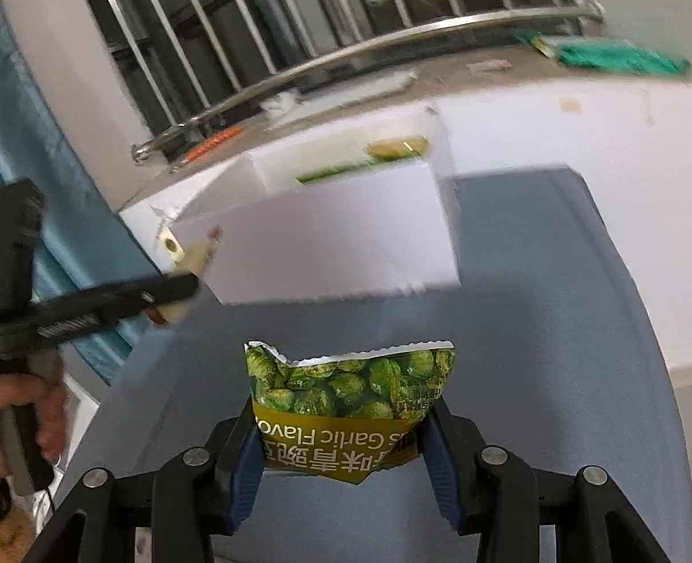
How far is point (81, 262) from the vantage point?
579 mm

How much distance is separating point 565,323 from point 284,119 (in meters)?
0.606

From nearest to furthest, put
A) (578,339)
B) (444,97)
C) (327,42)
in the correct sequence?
(578,339) → (444,97) → (327,42)

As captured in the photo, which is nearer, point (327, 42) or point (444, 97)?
point (444, 97)

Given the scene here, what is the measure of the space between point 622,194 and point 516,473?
0.525 m

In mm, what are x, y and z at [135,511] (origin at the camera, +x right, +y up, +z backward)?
(-49, -52, -58)

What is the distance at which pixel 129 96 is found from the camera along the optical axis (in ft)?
2.501

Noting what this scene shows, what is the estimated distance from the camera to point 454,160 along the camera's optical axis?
44.5 cm

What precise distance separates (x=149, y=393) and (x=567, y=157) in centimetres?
59.7

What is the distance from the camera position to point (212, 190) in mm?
421

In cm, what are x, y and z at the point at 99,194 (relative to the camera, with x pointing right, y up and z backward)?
(-53.6, 19.7, -61.6)

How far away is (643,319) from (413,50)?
2.956 ft

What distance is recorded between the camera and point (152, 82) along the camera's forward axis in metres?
0.800

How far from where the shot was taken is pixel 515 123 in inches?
15.21

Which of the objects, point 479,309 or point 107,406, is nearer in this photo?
point 479,309

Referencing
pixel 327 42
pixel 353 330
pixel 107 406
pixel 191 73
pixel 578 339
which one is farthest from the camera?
pixel 191 73

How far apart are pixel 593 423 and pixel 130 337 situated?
84.7 centimetres

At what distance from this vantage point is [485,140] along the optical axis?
1.362 feet

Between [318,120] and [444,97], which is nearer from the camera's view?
[444,97]

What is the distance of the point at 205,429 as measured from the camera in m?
0.265

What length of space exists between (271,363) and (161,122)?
1072mm

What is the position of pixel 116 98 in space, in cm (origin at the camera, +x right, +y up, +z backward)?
(-62.5, 51.1, -72.2)

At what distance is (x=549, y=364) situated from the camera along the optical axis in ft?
0.675
